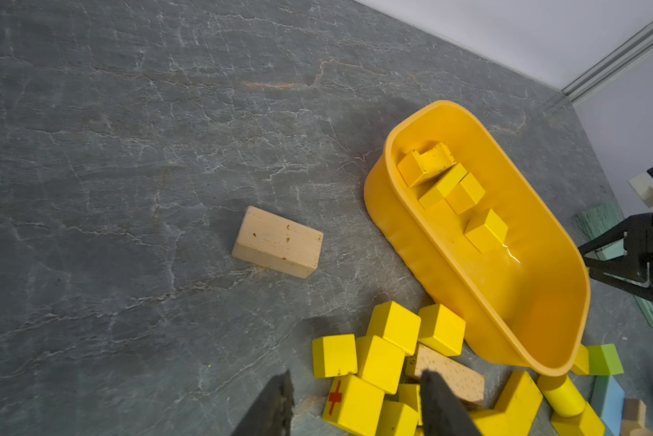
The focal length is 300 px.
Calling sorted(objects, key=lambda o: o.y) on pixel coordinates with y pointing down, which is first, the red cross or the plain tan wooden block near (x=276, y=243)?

The plain tan wooden block.

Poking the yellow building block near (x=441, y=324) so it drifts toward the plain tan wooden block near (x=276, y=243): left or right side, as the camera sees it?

Right.

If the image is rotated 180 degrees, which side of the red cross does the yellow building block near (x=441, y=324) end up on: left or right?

Left.

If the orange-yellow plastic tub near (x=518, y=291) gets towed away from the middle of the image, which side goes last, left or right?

Left.

